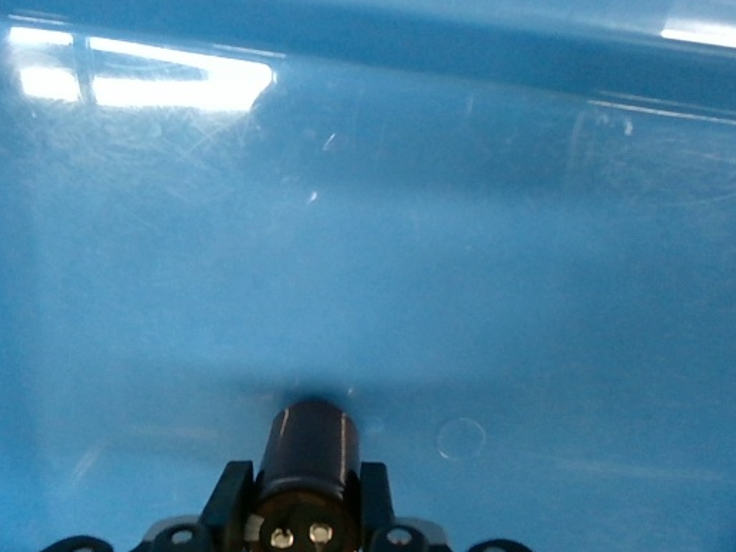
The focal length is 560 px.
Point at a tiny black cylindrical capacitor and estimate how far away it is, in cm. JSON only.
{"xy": [303, 521], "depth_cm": 13.4}
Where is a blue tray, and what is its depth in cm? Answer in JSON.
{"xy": [469, 199], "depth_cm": 15.7}
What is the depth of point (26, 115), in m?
0.157
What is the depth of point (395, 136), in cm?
15.3
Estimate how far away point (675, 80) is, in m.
0.134
